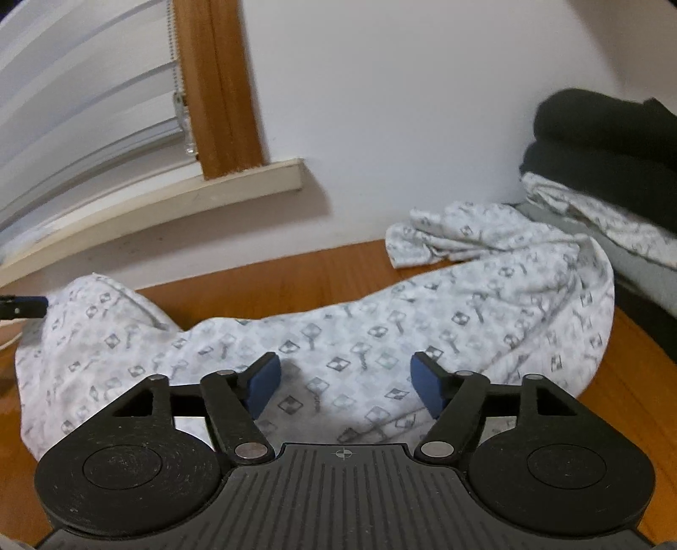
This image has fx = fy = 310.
Which one is closer up, point (615, 207) or point (244, 435)? Answer in JSON. Answer: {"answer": "point (244, 435)"}
point (464, 296) further than 43 centimetres from cam
Answer in JSON. Answer: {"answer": false}
Given 30 centimetres, is point (598, 345) nearer the camera than that? Answer in JSON. Answer: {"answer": true}
depth of point (487, 63)
Report lengths in cm. Answer in JSON. Answer: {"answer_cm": 29.9}
